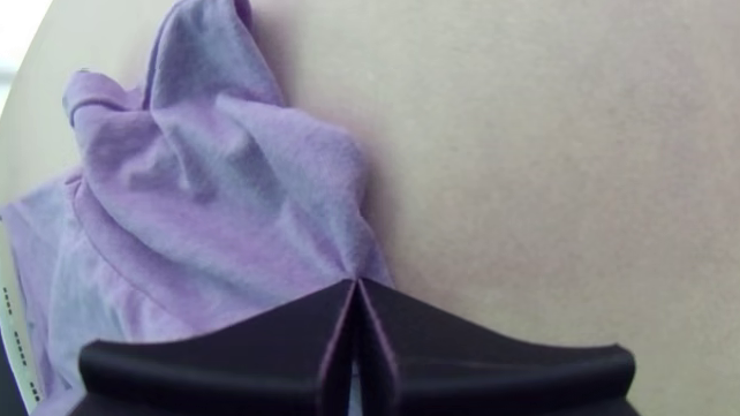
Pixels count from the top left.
Input: Tell me the distance from the viewpoint to the point at (211, 194). Report lengths in meters. Just the number.
Output: 0.136
Input: Tell me how far into the scene the point at (608, 10) sits, measured from the camera. Report lengths in meters. Just the number.
Output: 0.083
Input: What is the depth value of the point at (172, 279) in meters? Just the number.
Output: 0.144
